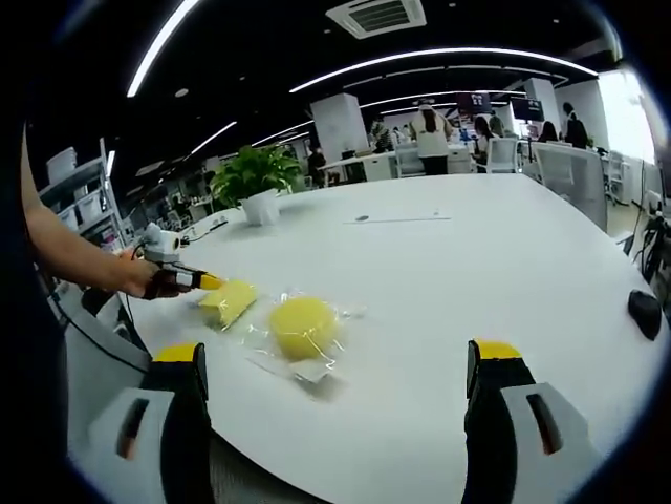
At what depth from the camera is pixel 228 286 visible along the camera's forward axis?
1.206ft

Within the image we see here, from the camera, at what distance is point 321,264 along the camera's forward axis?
0.44m

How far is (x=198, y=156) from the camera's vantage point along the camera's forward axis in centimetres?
509.8

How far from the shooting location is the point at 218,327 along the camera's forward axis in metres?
0.32

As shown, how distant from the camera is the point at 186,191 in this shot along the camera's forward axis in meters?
5.04

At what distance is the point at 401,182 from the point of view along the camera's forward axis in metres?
1.02

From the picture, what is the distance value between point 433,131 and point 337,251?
93.41 inches

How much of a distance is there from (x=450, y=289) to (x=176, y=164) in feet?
22.61

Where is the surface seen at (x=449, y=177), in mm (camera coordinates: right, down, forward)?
(522, -326, 901)

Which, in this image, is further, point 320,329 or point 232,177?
point 232,177

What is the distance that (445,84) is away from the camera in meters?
3.96

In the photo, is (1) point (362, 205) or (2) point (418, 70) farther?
(2) point (418, 70)

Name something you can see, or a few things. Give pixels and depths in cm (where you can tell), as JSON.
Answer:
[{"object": "flat block", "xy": [229, 300], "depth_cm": 33.2}, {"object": "white table", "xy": [451, 272], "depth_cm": 31.3}, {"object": "round block", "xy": [303, 327], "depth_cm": 23.2}, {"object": "potted plant", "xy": [256, 179], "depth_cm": 76.8}, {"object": "black mouse", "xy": [644, 312]}]

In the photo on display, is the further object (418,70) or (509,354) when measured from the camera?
(418,70)

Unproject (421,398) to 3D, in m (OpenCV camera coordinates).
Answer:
(0.077, 0.137, 0.156)

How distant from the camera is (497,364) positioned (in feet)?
0.21

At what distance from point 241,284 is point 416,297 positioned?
293mm

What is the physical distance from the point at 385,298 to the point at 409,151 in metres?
3.10
